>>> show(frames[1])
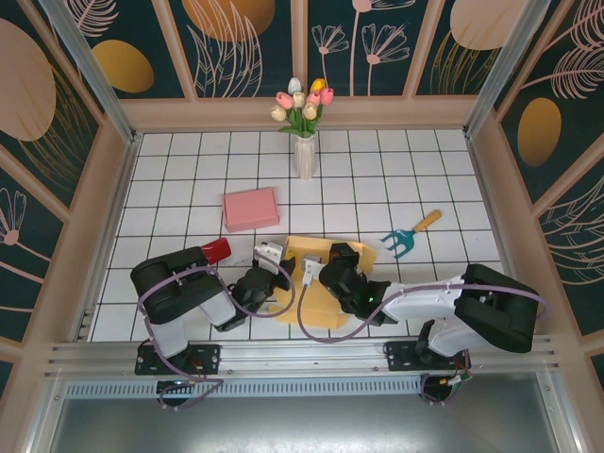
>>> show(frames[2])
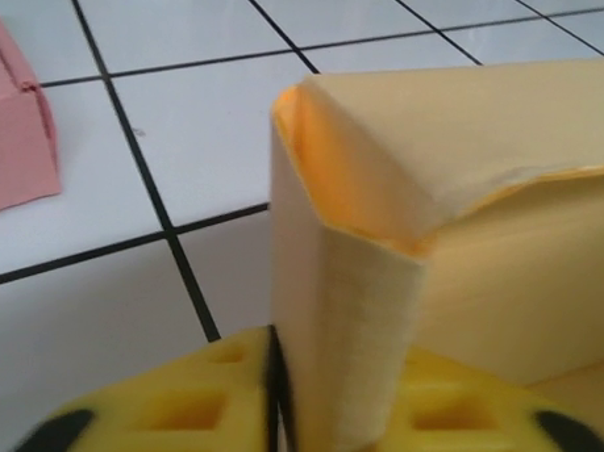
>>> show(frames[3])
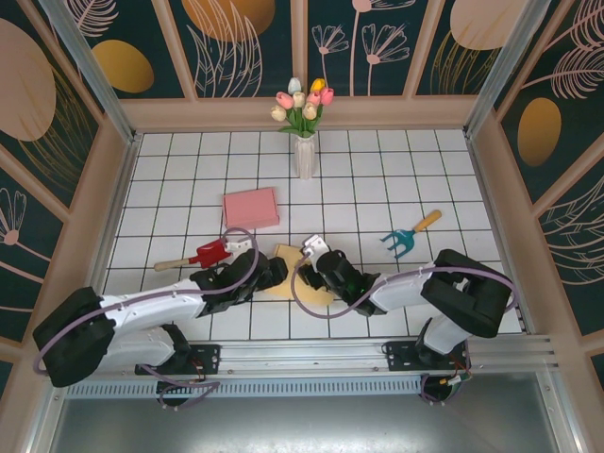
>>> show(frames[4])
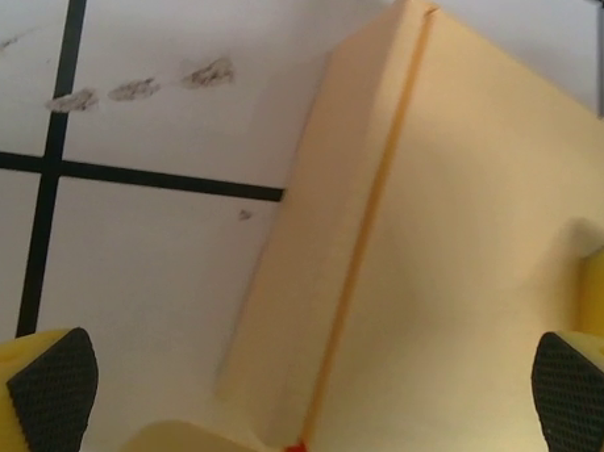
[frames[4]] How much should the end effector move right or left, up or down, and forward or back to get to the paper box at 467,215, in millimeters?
Right: 36 mm, up: 7 mm and forward: 35 mm.
